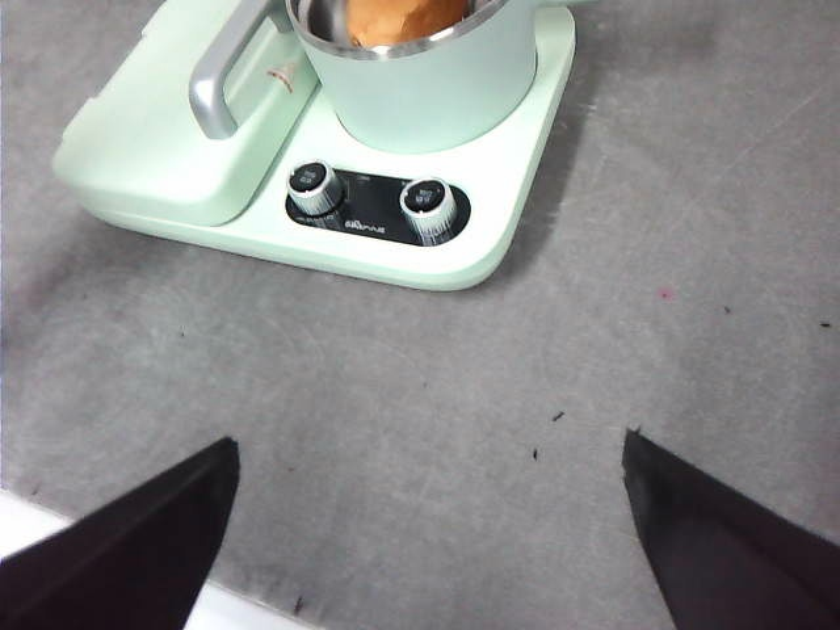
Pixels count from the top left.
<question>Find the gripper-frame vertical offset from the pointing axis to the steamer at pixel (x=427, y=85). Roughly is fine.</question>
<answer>Up by 3in</answer>
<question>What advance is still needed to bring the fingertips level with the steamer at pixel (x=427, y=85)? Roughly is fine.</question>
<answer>Around 11in</answer>
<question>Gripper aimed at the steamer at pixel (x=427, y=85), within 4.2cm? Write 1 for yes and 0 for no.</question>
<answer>0</answer>
